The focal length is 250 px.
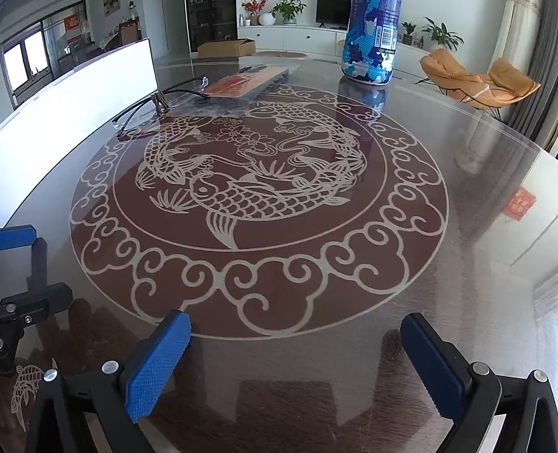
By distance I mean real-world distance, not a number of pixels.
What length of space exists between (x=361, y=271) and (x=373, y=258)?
0.043 feet

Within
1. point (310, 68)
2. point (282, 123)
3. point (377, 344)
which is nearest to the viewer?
point (377, 344)

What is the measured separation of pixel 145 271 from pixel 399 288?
15.3 cm

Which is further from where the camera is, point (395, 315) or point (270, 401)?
point (395, 315)

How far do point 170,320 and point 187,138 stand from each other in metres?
0.194

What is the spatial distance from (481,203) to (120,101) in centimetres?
49.6

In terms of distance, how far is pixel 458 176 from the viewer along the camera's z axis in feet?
0.648

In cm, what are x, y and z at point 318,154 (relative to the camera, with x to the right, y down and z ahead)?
(3.3, -6.2, 20.9)

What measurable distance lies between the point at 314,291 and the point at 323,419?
6.7 centimetres

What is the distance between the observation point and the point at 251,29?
228.0 cm

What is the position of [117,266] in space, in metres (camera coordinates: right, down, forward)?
(-0.108, 0.025, 0.140)

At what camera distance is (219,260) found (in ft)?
0.468

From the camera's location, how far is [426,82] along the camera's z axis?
5.781ft

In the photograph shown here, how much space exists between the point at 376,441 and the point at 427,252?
119 millimetres

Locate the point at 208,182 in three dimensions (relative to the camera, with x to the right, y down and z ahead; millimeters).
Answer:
(-55, -35, 188)

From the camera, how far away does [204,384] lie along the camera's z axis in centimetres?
9.8

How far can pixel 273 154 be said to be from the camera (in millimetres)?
209

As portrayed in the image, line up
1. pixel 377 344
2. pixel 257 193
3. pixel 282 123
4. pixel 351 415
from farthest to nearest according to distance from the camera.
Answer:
pixel 282 123 → pixel 257 193 → pixel 377 344 → pixel 351 415

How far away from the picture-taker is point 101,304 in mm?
122

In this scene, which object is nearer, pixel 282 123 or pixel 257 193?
pixel 257 193

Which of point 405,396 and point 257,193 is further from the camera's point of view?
point 257,193

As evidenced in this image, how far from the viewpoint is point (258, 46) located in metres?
2.431

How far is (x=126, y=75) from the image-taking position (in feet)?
0.964
